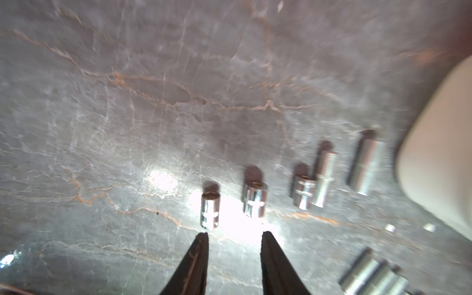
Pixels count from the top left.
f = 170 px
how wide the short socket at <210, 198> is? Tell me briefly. Around 1.5 centimetres across.
